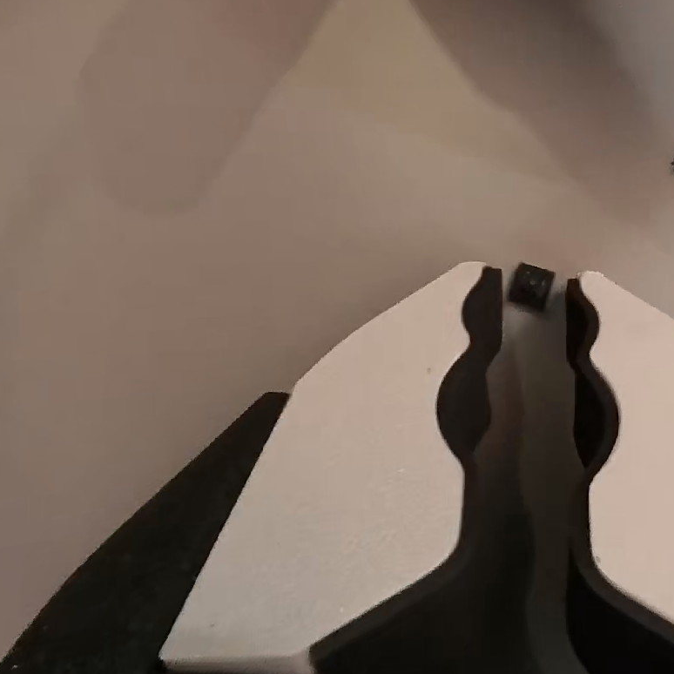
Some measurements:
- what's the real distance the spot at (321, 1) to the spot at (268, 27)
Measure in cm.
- 1.4 cm
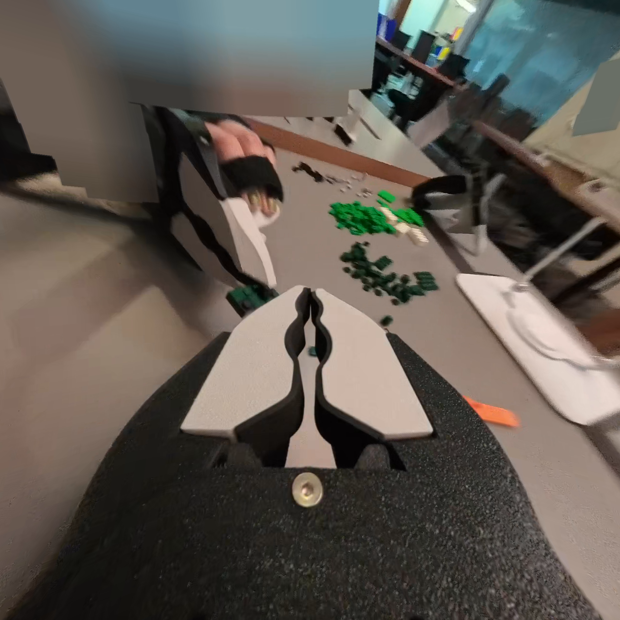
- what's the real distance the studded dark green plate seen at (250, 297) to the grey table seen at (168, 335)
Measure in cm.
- 8.1 cm
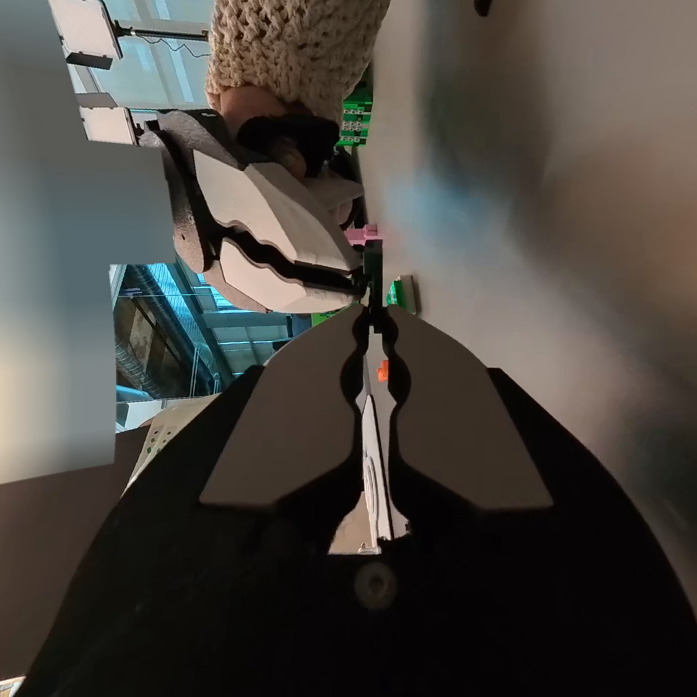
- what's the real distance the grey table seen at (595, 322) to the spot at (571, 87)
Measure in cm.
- 7.0 cm
